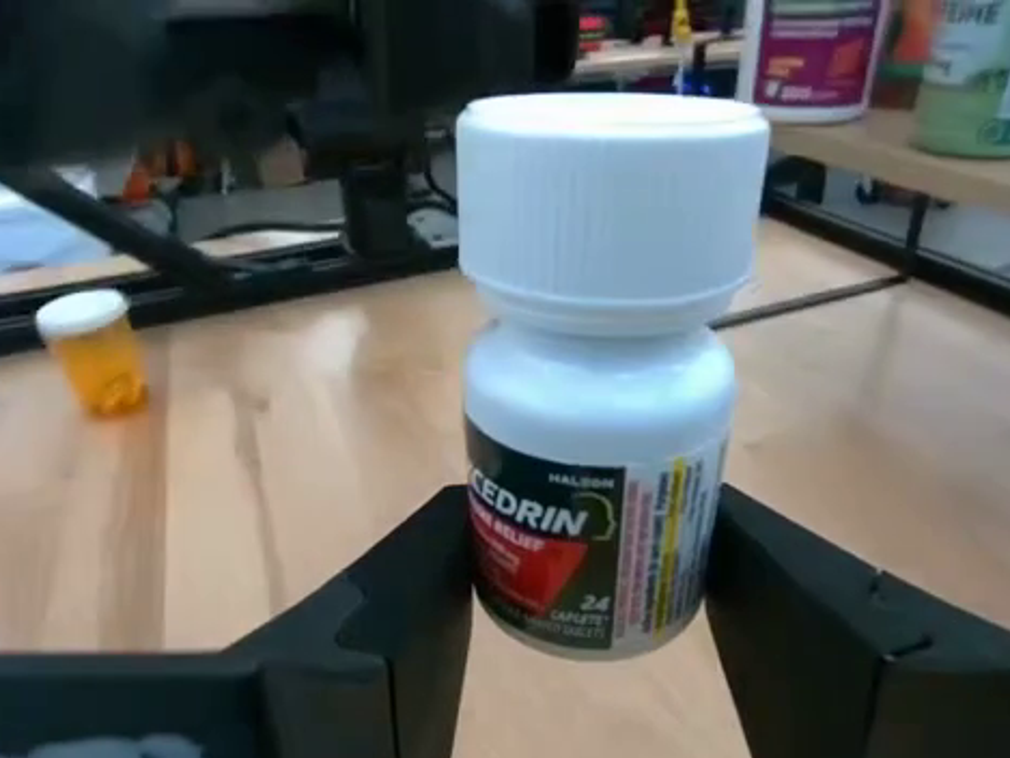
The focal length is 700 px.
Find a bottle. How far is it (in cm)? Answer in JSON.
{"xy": [608, 179], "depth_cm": 6.5}
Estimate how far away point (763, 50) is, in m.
0.328
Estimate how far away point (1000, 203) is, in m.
0.250
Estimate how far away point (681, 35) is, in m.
2.458
